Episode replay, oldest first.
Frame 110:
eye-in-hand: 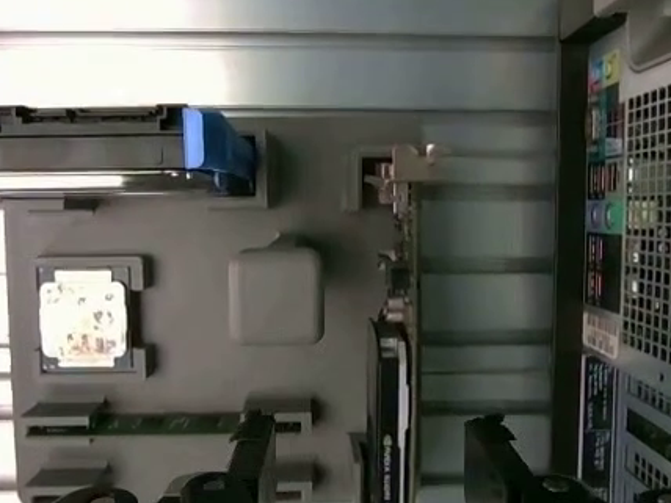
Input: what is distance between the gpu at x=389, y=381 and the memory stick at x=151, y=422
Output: 13.7 centimetres.
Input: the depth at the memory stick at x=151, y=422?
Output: 31.9 centimetres.
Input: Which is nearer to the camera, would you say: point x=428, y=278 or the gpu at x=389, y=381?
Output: The gpu at x=389, y=381.
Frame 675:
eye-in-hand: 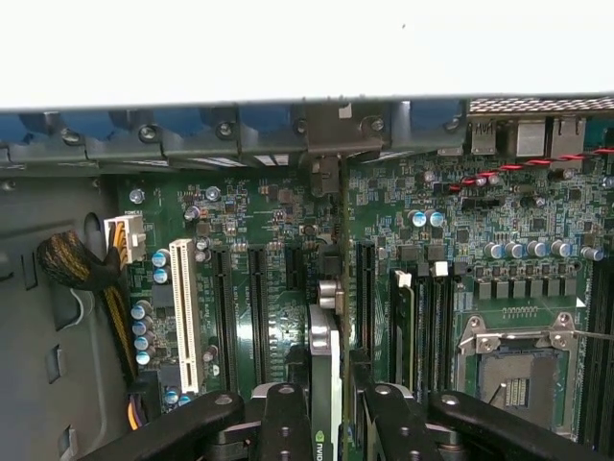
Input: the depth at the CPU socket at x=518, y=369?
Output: 23.1 centimetres.
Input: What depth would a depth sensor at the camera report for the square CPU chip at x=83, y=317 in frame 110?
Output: 31.1 centimetres.
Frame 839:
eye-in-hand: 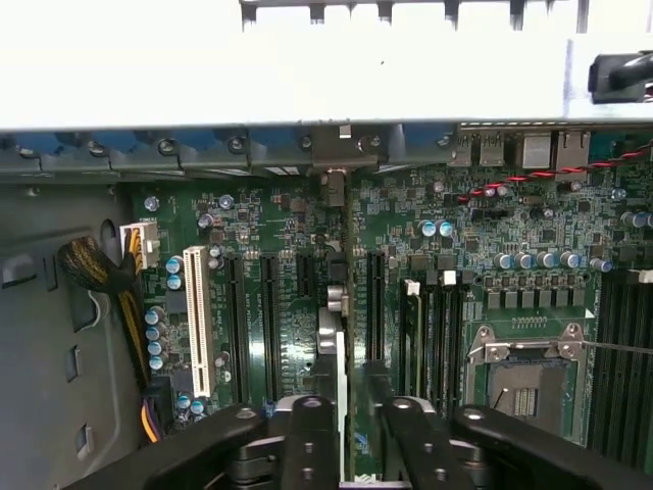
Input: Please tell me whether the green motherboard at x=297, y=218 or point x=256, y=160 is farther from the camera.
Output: The green motherboard at x=297, y=218.
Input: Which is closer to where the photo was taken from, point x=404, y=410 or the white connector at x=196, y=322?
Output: Point x=404, y=410.
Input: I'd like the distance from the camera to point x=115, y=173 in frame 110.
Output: 17.5 centimetres.
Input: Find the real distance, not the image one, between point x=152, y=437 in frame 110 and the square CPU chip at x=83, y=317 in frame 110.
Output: 7.0 centimetres.
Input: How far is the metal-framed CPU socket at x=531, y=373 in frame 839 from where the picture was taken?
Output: 24.8 centimetres.
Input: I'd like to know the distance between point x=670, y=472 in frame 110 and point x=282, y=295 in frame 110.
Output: 19.9 centimetres.
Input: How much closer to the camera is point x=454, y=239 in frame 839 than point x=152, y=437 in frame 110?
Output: 6.9 centimetres.
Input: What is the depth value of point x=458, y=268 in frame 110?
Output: 33.4 centimetres.
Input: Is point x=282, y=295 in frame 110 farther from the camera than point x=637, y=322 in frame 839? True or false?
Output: False.
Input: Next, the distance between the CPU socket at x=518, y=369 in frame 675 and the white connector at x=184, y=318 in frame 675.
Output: 20.3 centimetres.
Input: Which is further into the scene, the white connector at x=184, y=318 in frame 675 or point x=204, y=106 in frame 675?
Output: The white connector at x=184, y=318 in frame 675.
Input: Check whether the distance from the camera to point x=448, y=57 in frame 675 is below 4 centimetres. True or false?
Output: False.
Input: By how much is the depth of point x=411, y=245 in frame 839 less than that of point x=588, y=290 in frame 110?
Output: 7.9 centimetres.
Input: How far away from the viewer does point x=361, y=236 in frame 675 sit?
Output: 21.7 centimetres.
